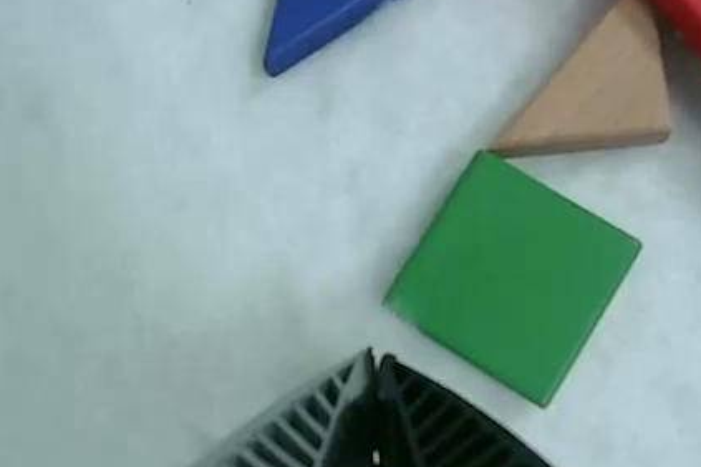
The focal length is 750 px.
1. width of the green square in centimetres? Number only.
3.3
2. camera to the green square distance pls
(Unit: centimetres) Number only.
12.8
